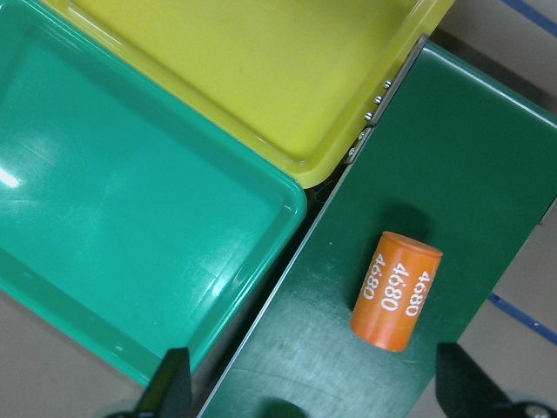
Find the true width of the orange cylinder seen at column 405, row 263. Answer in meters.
around 0.044 m
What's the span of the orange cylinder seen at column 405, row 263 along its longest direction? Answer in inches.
around 3.3 in
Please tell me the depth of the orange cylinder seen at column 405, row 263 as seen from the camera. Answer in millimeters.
around 292 mm
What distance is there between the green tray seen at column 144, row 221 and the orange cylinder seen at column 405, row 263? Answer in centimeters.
around 25.0 cm
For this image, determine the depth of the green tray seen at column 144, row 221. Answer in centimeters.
around 39.9 cm
